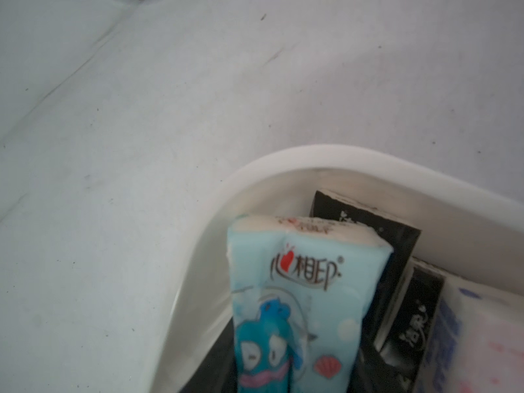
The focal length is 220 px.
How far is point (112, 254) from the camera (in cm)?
16.3
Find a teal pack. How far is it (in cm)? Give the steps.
Position in the image: (306, 266)
Opposite edges: (232, 304), (369, 304)
Span in pixels = 369 - 232 = 137 px
Actual span ≈ 4.0 cm
Depth = focal length * actual span / span in pixels = 220 * 4.0 / 137 = 6.4 cm
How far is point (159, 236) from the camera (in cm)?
15.2
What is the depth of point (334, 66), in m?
0.118
